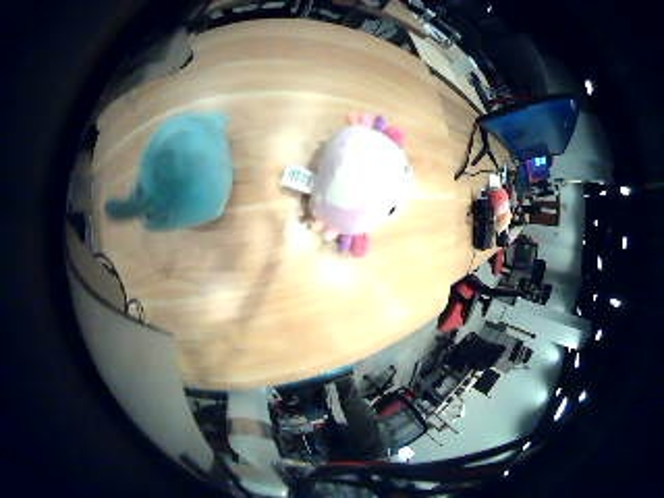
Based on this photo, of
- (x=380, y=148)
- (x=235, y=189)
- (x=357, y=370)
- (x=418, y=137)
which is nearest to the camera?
(x=380, y=148)

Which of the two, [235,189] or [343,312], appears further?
[343,312]

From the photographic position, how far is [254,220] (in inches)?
6.85

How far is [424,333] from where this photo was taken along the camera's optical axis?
1626 mm

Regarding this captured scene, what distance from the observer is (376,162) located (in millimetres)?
134

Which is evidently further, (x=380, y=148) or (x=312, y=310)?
(x=312, y=310)

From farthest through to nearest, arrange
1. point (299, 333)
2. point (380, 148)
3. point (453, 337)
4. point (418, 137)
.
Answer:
point (453, 337) → point (418, 137) → point (299, 333) → point (380, 148)

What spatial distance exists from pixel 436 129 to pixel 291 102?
32.3 centimetres

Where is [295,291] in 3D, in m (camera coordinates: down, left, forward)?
(0.088, 0.072, 0.203)

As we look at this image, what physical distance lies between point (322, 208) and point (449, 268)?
1.258 feet

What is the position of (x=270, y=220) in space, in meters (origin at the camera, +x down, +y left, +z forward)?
(-0.009, 0.095, 0.182)

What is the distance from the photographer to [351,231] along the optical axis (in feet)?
0.53

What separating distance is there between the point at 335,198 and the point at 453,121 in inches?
22.54

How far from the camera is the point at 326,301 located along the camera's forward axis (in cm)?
22.4

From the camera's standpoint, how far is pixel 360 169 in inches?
5.18

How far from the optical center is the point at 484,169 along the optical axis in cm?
52.6

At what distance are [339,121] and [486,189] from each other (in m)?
0.74

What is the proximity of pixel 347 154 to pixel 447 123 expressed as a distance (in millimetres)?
487

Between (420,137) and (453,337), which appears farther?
(453,337)

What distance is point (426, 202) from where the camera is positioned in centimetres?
29.4

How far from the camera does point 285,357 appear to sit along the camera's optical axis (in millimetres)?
202

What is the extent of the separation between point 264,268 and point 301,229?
0.233ft

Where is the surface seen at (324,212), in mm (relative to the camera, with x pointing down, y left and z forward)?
(-15, 22, 152)
